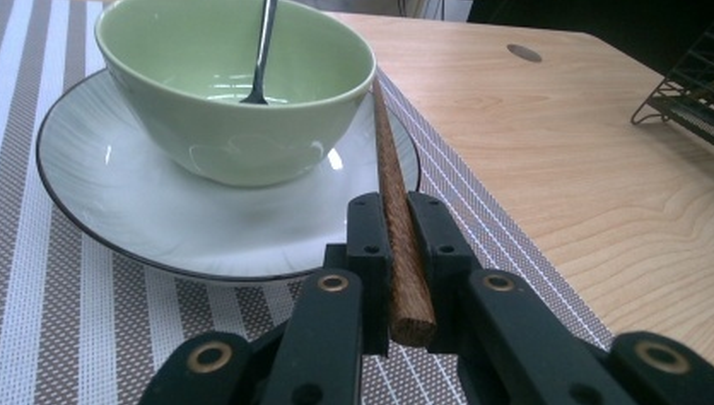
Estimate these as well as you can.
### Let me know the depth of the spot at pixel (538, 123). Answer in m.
0.346 meters

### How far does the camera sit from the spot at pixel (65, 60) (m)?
0.246 meters

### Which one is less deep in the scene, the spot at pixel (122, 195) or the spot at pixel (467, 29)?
The spot at pixel (122, 195)

